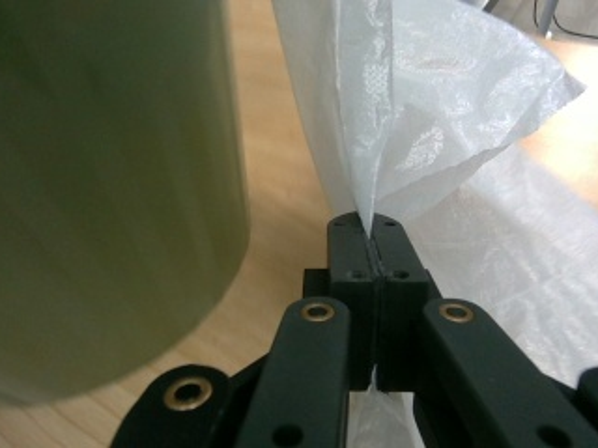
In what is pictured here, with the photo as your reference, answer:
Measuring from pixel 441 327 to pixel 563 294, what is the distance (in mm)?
140

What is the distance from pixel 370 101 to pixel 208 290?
0.10 metres

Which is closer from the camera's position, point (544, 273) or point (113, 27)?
point (113, 27)

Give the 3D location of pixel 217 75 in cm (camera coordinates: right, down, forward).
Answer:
(-2.6, -4.7, 13.1)

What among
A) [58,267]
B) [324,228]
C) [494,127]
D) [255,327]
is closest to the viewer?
[58,267]

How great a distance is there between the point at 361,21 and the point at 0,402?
0.592ft

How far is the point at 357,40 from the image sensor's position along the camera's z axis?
0.380 feet

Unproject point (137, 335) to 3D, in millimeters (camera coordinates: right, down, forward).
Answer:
(-59, 41, 154)

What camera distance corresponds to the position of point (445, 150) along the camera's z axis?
0.452 ft

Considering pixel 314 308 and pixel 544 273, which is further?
pixel 544 273

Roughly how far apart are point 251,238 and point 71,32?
13.2 centimetres

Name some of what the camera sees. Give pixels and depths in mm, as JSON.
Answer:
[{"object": "bucket wall", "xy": [71, 187], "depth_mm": 105}, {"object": "bag", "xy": [436, 112], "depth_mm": 145}]

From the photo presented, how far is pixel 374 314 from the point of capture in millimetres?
80

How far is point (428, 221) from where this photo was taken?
20.3cm

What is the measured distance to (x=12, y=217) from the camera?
9.9cm

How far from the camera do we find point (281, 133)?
0.878 feet

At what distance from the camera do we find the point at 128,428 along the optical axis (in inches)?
2.01

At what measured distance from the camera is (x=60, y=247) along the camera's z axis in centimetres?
11.2
